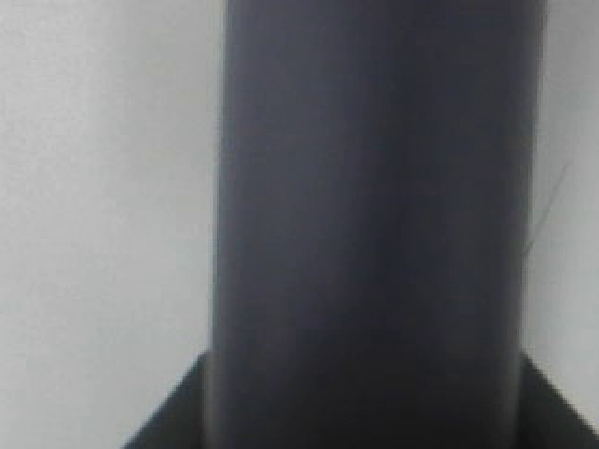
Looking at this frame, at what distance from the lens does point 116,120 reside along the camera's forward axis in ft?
0.623

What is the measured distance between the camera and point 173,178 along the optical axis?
0.635ft

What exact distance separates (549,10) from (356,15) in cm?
10.8

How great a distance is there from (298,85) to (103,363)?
12.9cm

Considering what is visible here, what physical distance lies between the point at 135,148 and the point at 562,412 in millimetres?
117

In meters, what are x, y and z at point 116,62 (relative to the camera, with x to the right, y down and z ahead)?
(-0.036, -0.032, 0.186)

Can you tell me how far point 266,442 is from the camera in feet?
0.324

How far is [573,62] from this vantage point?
0.189 metres

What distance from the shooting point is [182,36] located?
18.4cm

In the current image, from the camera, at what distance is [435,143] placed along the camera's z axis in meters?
0.092

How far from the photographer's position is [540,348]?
21.1 centimetres

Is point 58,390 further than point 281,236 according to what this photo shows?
Yes

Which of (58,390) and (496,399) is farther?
(58,390)

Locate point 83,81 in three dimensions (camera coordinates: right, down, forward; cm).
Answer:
(-4.3, -2.8, 18.7)

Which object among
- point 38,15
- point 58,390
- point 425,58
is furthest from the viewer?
point 58,390

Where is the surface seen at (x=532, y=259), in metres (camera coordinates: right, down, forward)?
(0.051, 0.008, 0.204)

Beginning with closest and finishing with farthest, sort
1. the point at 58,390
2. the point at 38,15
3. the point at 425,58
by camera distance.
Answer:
the point at 425,58
the point at 38,15
the point at 58,390

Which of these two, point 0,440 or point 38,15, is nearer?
point 38,15

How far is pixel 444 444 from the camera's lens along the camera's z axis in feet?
0.317

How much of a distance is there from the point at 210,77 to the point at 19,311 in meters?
0.065

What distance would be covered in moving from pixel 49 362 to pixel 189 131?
0.195 feet

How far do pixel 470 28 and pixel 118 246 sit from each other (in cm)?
12.2

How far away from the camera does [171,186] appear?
194 millimetres
